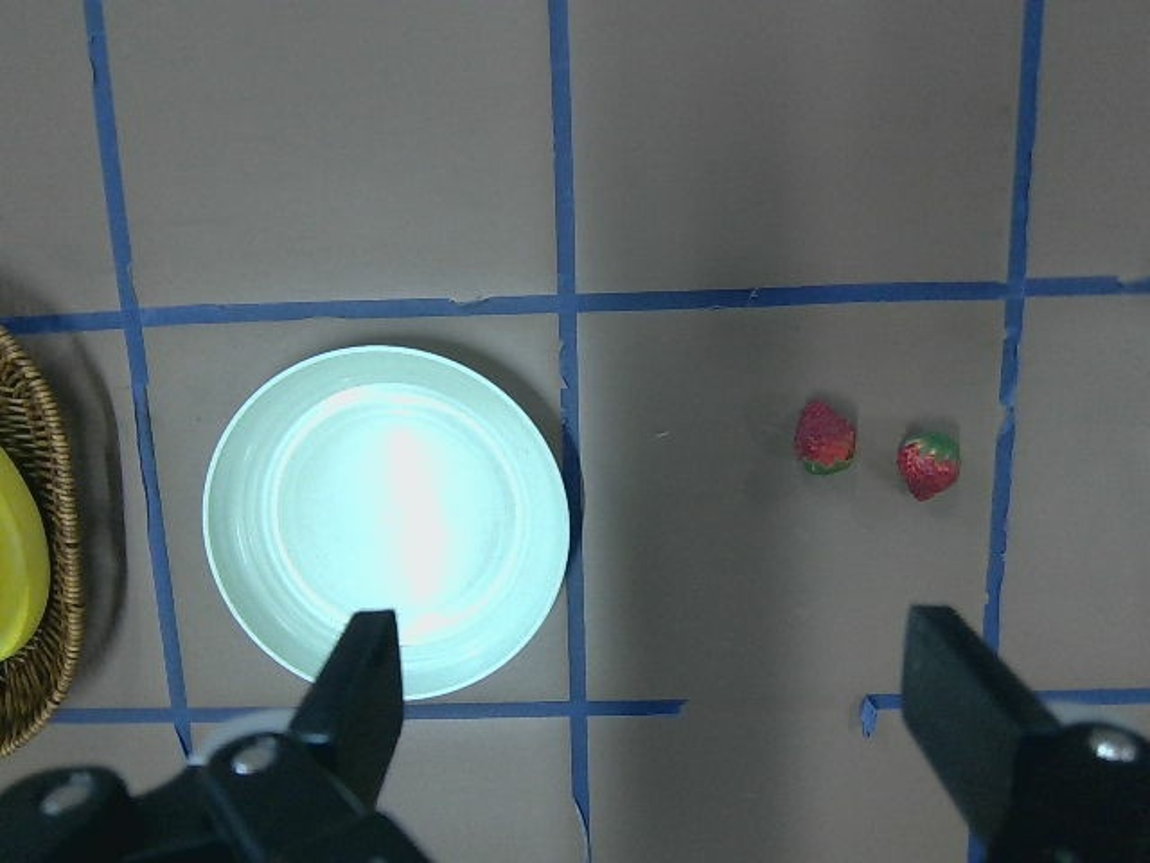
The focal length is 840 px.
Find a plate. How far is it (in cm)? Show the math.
Pixel: (381, 477)
Endpoints: (205, 484), (567, 553)
Span in pixels = √((567 − 205)² + (553 − 484)²) = 369 px
Actual span ≈ 19.8 cm
Depth = focal length × actual span / span in pixels = 840 × 19.8 / 369 = 45.1 cm
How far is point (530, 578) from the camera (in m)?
0.46
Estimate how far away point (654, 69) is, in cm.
42.2
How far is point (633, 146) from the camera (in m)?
0.43
